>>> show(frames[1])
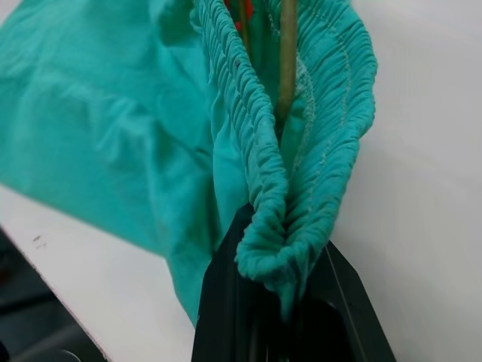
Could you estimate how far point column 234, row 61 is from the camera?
9.4cm
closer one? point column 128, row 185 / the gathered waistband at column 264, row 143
the gathered waistband at column 264, row 143
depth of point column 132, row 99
17.5cm
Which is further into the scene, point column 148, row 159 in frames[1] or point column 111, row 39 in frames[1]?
point column 111, row 39 in frames[1]
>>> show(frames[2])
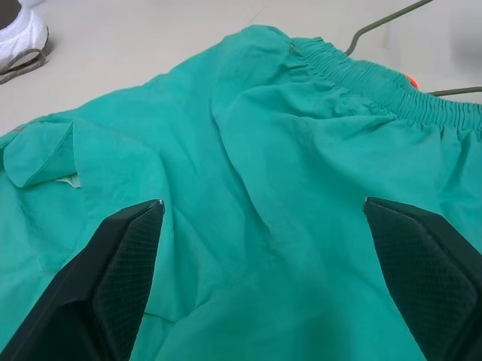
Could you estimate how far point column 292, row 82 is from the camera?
21.2cm
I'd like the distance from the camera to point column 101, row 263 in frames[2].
6.4cm
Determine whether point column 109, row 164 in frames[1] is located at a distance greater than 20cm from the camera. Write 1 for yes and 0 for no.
0
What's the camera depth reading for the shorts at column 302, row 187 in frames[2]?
17.5cm
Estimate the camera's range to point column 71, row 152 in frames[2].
20.7cm
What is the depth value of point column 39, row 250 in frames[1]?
17.0cm
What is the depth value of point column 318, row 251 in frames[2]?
15.5cm
